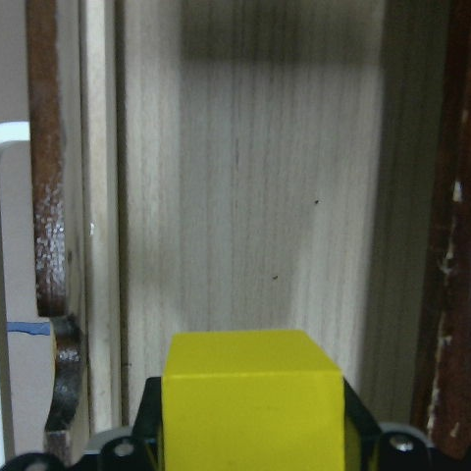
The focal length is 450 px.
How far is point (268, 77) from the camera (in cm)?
21.1
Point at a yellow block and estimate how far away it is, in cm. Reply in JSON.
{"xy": [253, 399], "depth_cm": 12.5}
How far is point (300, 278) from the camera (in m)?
0.230
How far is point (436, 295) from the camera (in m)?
0.148
